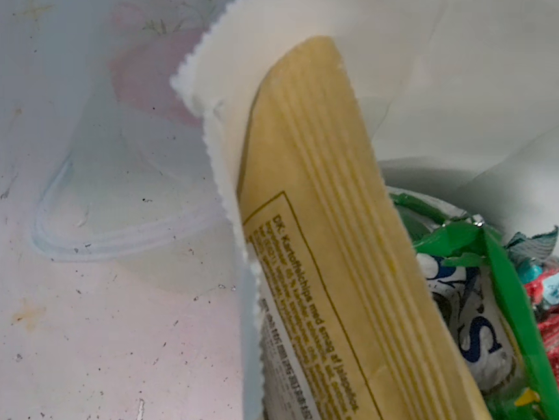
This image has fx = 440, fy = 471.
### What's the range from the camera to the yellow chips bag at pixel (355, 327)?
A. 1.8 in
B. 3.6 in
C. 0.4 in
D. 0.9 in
B

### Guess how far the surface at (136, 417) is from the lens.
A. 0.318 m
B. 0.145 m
A

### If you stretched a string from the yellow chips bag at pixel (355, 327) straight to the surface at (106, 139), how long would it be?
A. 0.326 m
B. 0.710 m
A

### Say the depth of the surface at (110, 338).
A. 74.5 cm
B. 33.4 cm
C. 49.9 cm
B

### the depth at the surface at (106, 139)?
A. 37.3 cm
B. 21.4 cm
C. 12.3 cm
A

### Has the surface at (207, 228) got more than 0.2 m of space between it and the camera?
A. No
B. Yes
B

